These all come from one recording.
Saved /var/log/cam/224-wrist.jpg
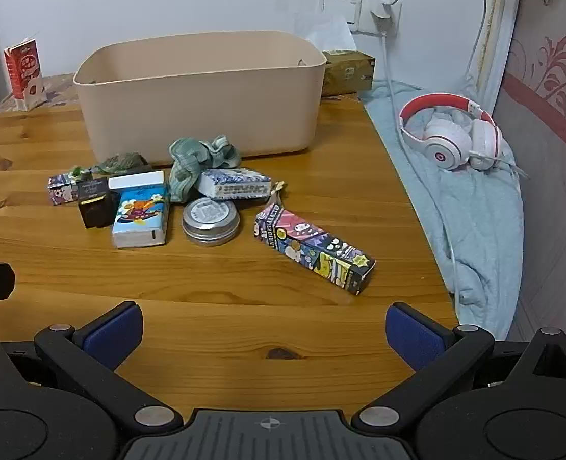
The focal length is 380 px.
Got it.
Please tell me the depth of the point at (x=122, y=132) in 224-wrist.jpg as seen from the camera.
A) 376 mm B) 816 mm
A)
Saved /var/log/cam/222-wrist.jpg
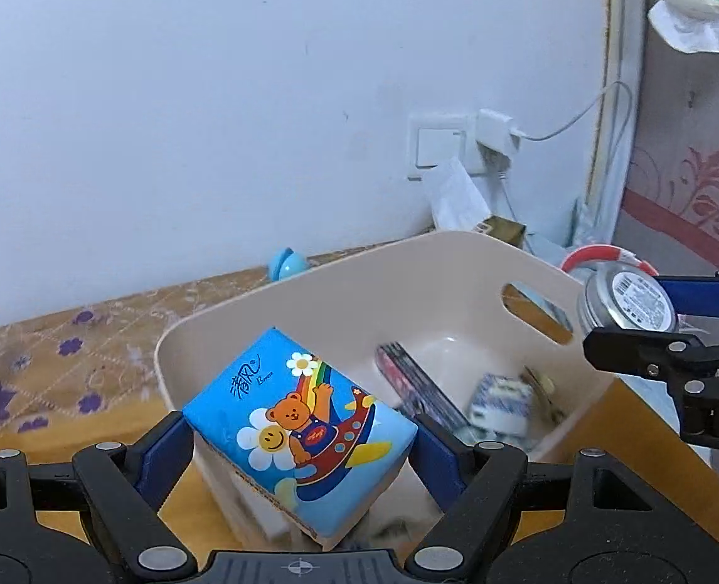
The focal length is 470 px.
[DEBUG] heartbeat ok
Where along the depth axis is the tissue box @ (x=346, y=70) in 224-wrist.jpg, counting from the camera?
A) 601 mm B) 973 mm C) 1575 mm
A)
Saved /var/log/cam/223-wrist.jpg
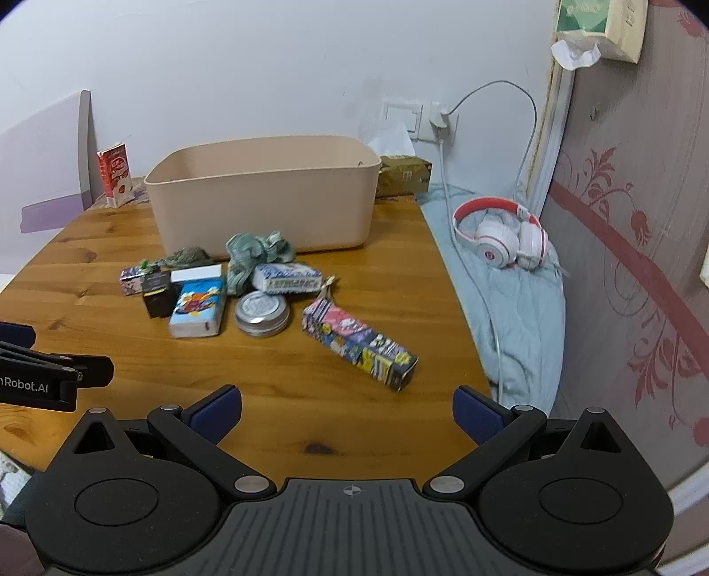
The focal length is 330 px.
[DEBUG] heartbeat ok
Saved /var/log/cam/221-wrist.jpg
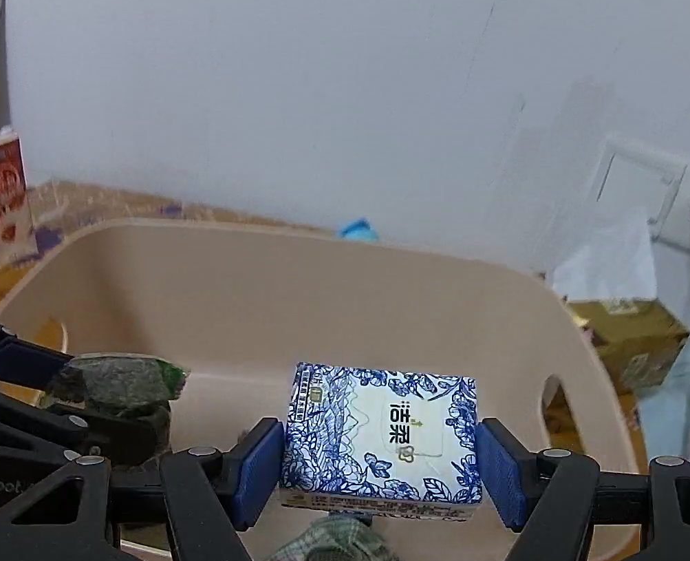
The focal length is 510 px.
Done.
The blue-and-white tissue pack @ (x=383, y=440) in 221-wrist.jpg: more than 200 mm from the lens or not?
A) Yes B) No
B)
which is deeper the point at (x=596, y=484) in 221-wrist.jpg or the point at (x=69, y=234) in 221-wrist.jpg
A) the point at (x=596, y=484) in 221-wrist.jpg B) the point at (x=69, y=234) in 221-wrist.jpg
B)
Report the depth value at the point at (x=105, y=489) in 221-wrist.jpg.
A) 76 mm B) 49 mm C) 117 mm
A)
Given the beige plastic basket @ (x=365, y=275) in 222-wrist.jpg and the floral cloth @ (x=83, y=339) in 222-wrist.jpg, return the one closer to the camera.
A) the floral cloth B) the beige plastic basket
B)
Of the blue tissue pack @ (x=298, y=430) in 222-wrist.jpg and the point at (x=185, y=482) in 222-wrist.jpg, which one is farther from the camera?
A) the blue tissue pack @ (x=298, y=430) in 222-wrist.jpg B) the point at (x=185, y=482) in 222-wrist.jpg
B)
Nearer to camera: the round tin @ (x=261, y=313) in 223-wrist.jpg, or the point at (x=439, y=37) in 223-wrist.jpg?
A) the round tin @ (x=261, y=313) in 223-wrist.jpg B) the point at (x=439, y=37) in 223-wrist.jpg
A)
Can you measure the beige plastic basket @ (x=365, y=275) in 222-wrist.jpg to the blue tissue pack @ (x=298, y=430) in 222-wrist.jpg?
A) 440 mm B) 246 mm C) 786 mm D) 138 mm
B)
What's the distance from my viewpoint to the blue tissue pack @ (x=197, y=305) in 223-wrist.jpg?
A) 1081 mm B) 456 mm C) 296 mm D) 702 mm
C)
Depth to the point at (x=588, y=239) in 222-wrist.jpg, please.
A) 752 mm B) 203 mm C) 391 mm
A)
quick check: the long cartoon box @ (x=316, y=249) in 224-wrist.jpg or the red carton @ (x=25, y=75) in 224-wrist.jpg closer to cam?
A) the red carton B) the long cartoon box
B)
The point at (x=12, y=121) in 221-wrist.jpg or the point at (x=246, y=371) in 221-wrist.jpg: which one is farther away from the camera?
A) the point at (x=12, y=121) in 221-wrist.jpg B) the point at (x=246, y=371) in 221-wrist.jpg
A)
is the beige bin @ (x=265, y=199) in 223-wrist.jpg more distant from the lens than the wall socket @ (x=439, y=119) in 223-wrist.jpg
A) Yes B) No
B)
